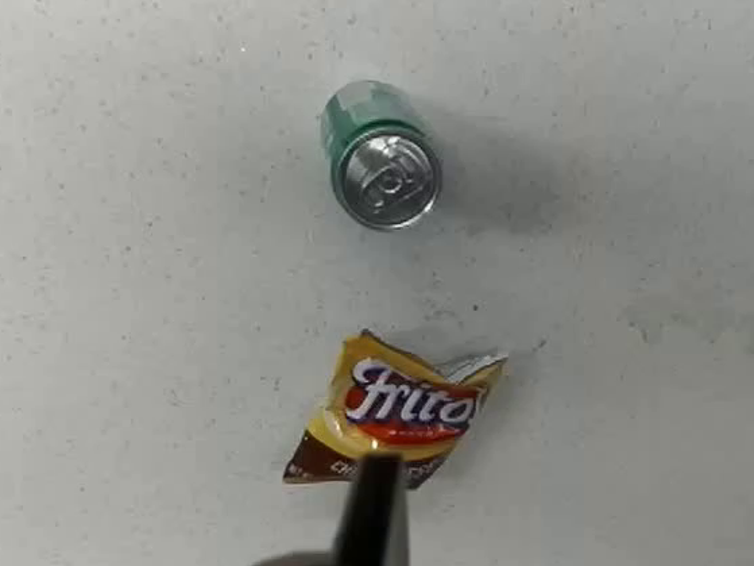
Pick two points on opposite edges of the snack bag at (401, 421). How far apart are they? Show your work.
True size ≈ 9.2 cm
Opposite edges: (329, 387), (453, 446)
Apparent size = sqrt((453 - 329)^2 + (446 - 387)^2) = 137 px
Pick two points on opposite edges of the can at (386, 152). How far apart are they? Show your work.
True size ≈ 5.1 cm
Opposite edges: (331, 172), (428, 137)
Apparent size = sqrt((428 - 331)^2 + (172 - 137)^2) = 103 px
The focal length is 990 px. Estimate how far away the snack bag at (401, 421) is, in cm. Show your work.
Distance = focal length * true size / apparent size = 990 * 9.2 / 137 = 66.5 cm
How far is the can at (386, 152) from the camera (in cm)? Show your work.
Distance = focal length * true size / apparent size = 990 * 5.1 / 103 = 49.0 cm
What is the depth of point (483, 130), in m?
0.59
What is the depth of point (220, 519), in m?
0.69
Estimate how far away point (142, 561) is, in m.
0.69
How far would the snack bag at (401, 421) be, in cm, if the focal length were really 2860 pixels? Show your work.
Distance = focal length * true size / apparent size = 2860 * 9.2 / 137 = 192.1 cm
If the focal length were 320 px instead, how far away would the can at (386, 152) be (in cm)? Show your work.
Distance = focal length * true size / apparent size = 320 * 5.1 / 103 = 15.8 cm
